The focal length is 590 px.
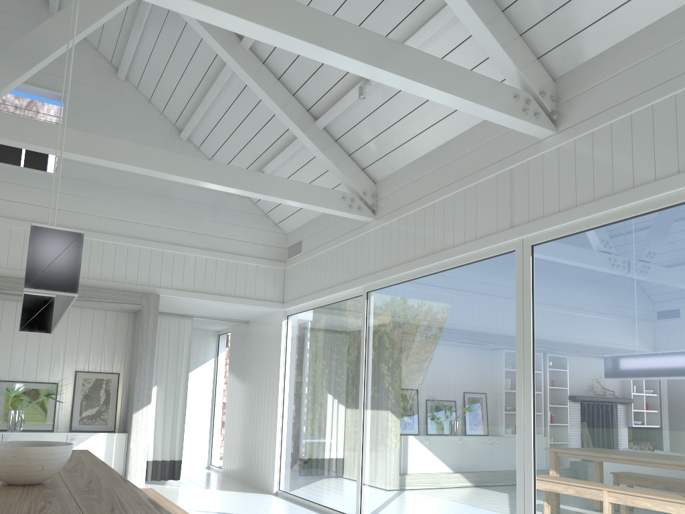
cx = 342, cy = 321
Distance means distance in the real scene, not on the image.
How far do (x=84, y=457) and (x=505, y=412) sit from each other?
2.97 metres

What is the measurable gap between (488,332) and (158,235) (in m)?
4.50

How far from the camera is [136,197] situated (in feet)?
23.5

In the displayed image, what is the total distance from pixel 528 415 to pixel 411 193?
8.05ft

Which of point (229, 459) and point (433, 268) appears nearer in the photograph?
point (433, 268)

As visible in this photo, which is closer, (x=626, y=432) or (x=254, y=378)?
(x=626, y=432)

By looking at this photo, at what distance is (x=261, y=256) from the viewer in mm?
7874

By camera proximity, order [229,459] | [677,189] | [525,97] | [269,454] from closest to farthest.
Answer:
[677,189] → [525,97] → [269,454] → [229,459]

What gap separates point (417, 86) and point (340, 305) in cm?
342

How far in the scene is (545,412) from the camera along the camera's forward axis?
12.9ft

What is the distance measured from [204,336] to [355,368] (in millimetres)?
5015

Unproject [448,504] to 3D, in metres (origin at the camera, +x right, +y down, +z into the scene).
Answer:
(0.84, 1.45, 4.68)

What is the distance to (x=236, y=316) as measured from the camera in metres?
8.70

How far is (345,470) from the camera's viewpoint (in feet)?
20.4

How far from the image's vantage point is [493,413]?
4348 mm

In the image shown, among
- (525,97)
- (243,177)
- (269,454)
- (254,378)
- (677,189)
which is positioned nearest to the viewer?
(677,189)

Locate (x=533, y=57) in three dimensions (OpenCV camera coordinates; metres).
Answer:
(1.30, -1.79, 4.00)

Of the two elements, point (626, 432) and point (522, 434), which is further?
point (522, 434)

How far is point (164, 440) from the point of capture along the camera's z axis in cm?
831

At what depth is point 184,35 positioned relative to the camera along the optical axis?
597 centimetres

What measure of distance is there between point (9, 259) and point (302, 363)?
11.5 feet

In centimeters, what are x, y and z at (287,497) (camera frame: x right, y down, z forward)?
(-69, 220, 738)

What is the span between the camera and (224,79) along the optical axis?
6056mm
